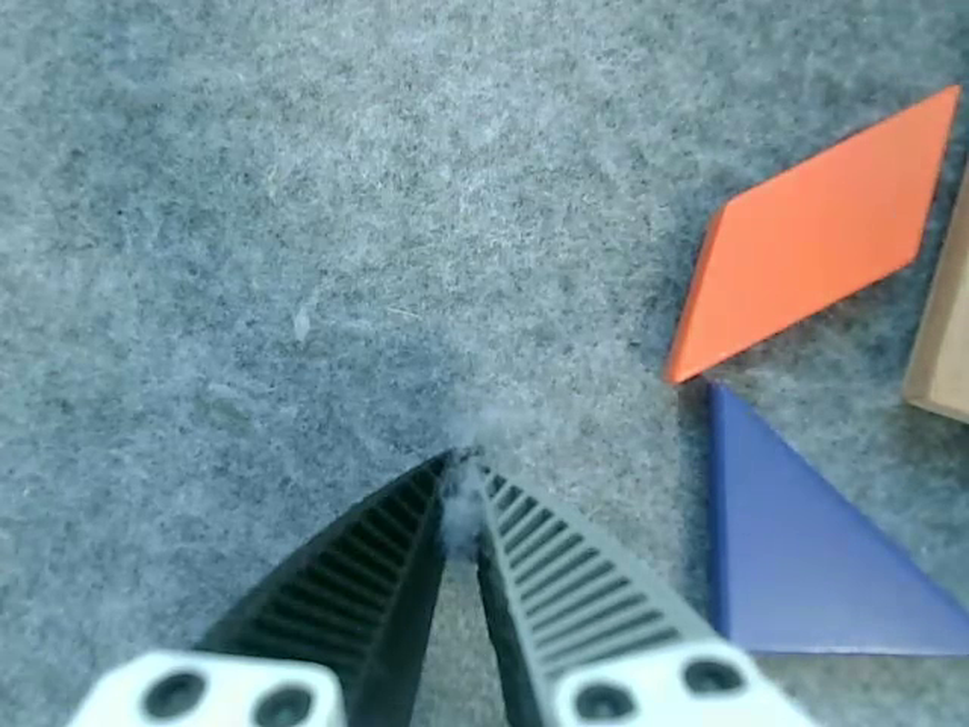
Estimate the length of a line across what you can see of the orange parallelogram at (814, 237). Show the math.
True size ≈ 2.4 cm
Edge pixels: (781, 172), (845, 296)
Size in the image = √((845 - 781)² + (296 - 172)²) = 140 px
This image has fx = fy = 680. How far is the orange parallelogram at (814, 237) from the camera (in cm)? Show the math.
Depth = focal length × true size / size in the image = 680 × 2.4 / 140 = 11.7 cm
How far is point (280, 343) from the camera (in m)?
0.136
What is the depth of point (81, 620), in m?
0.135
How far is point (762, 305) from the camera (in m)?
0.120
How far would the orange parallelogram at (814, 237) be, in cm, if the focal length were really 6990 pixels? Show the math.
Depth = focal length × true size / size in the image = 6990 × 2.4 / 140 = 119.8 cm
